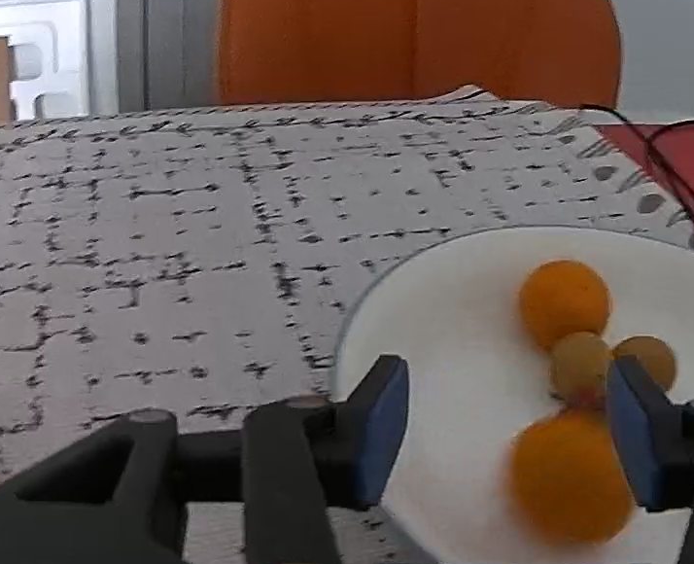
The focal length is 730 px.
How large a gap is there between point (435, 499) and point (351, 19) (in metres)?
0.600

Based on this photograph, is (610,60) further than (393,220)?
Yes

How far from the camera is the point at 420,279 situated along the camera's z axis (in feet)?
0.923

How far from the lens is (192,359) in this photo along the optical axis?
28.4 centimetres

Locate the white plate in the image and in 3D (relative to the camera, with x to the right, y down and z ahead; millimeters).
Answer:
(438, 308), at (36, 10, 280)

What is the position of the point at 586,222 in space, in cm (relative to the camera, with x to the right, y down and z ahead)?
(13.5, -3.3, 39.4)

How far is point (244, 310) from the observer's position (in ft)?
1.022

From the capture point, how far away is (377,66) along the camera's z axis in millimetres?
750

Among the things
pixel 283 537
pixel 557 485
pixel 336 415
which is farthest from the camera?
pixel 557 485

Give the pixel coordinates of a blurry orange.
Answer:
(571, 481)

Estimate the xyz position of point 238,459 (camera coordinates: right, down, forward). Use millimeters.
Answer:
(-16, 24, 98)

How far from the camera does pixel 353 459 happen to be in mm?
98

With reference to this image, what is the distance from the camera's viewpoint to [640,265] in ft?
0.990

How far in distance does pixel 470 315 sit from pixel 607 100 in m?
0.599

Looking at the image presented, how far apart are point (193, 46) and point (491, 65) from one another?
1.037m

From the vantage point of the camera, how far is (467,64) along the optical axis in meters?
0.791

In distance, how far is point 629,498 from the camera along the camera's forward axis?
206 mm

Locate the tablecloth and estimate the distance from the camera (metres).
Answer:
[32, 252], 0.334 metres

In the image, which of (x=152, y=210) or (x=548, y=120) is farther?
(x=548, y=120)

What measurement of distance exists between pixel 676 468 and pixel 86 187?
1.189 ft
